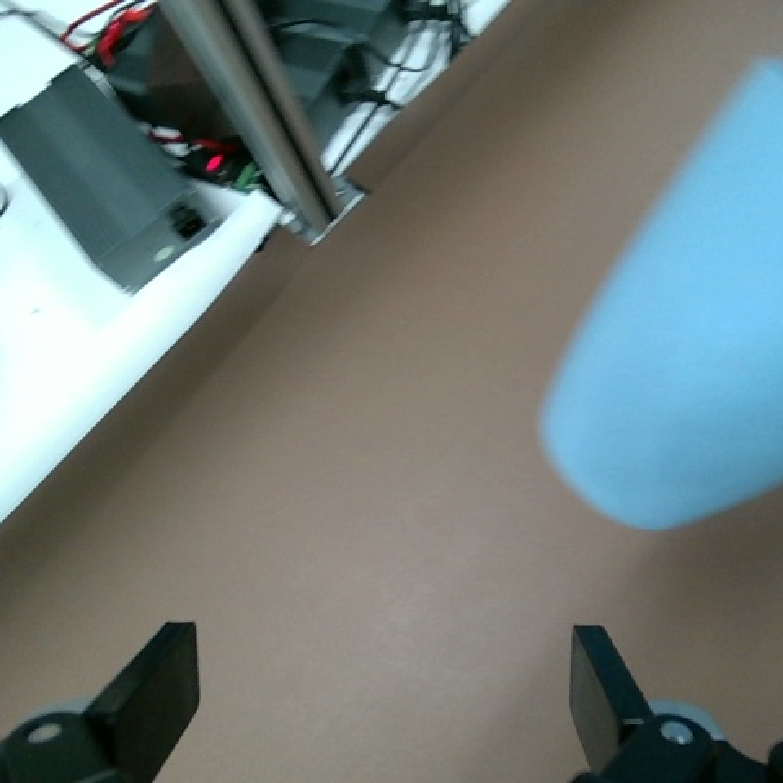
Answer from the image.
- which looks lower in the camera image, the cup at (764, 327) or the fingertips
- the fingertips
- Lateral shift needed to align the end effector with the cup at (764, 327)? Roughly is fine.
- 0.09 m right
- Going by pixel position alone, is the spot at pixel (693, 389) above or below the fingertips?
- above
